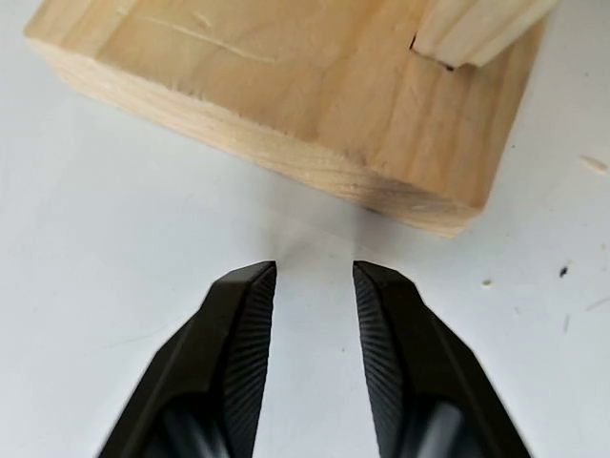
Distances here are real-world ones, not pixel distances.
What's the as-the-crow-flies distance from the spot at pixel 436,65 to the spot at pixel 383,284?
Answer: 0.068 m
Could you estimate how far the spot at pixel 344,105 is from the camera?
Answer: 0.084 m
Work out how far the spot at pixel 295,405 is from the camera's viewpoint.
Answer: 0.084 m
